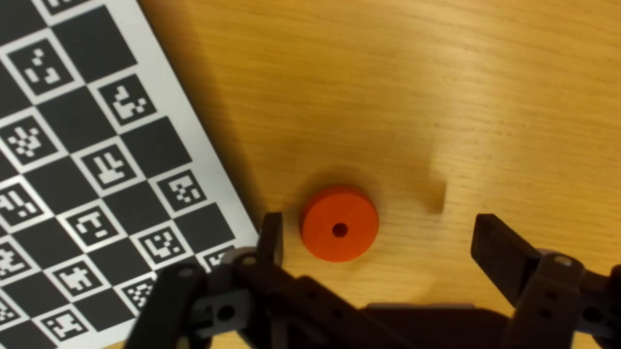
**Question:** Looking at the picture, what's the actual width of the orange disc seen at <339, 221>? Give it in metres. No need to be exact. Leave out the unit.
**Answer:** 0.04

